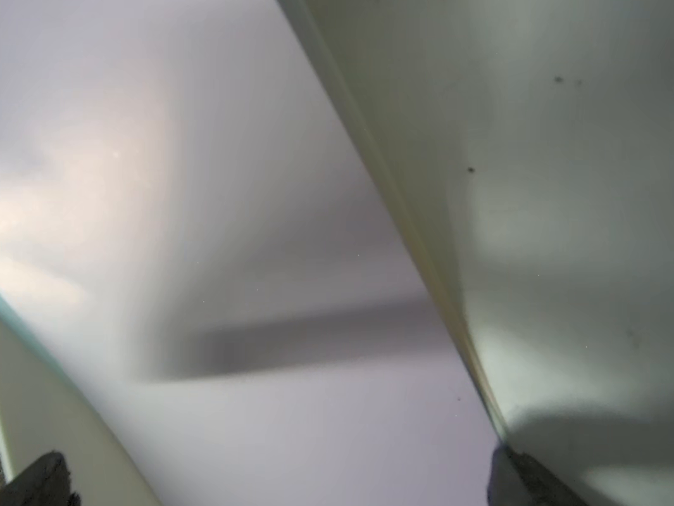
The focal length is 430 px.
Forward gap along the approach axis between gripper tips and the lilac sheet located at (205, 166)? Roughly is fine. 0.02 m.
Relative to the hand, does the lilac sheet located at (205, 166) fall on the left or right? Left.
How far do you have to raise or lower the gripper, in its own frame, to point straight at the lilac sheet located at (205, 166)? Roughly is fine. 0.06 m up.
